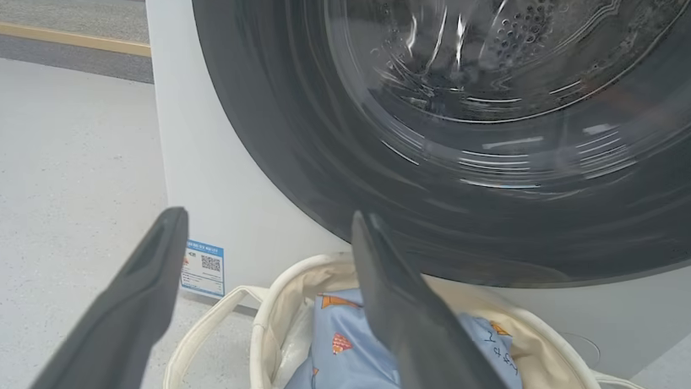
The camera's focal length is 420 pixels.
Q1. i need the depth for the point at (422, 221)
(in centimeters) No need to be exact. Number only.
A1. 40

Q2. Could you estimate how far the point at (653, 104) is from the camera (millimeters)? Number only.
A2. 368

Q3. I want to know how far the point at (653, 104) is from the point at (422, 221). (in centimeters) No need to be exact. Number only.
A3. 21

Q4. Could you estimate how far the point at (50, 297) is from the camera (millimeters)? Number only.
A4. 595

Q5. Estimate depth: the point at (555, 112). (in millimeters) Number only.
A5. 400

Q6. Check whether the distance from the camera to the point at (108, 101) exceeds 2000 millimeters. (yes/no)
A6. No.

